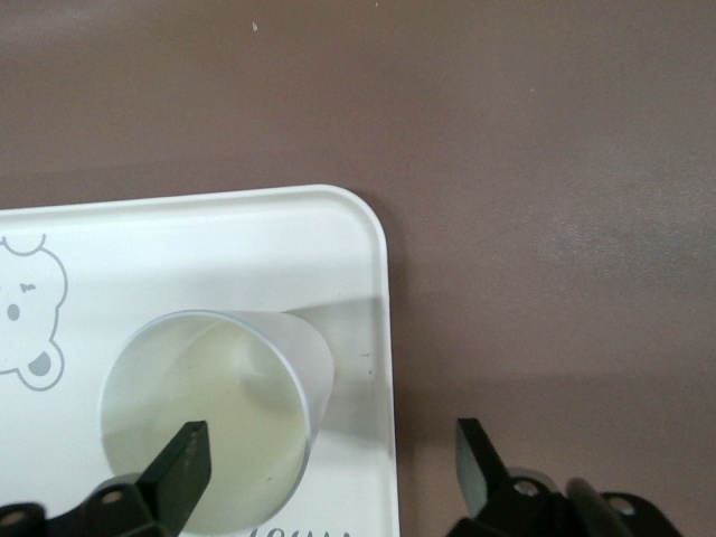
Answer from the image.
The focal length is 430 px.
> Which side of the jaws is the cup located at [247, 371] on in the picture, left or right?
left
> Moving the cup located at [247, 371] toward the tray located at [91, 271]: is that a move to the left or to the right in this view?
left
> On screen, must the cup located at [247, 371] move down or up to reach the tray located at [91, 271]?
up
